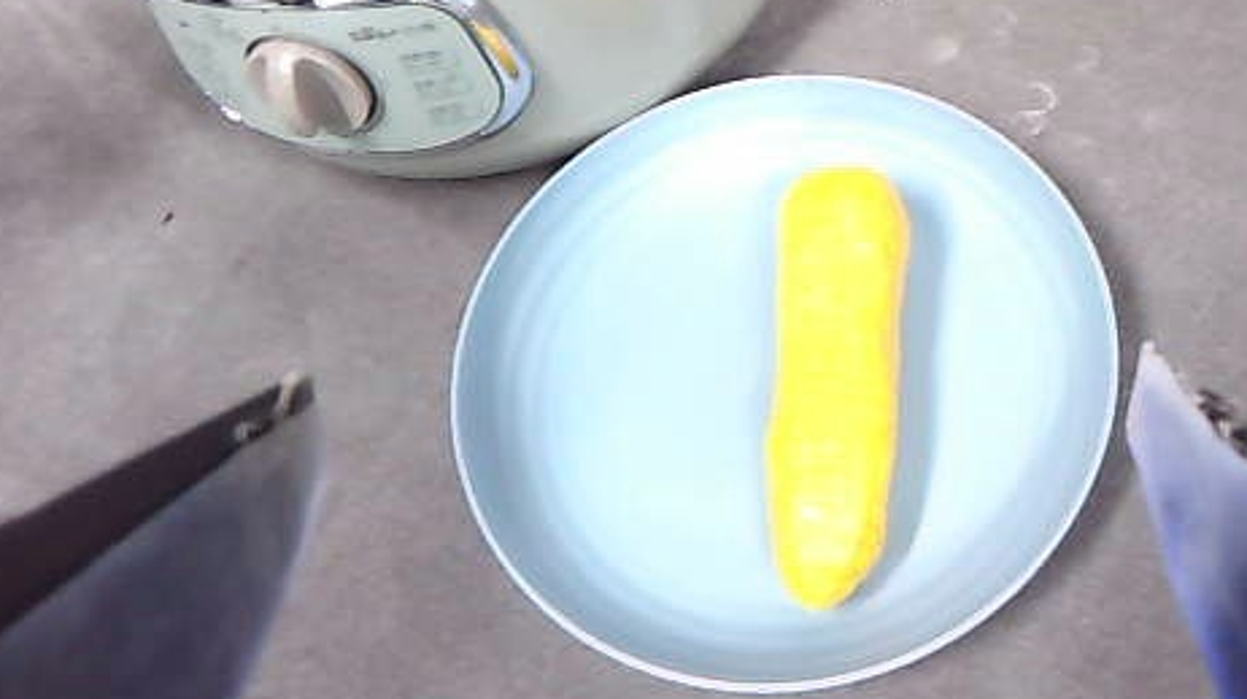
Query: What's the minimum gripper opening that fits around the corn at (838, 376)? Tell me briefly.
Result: The corn at (838, 376) is approximately 1.3 inches in width.
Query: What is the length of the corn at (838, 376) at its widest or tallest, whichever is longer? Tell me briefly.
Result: At its longest, the corn at (838, 376) measures roughly 5.0 inches.
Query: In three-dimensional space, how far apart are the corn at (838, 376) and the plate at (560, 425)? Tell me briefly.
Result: Taking depth into account, the corn at (838, 376) and the plate at (560, 425) are 3.7 inches apart.
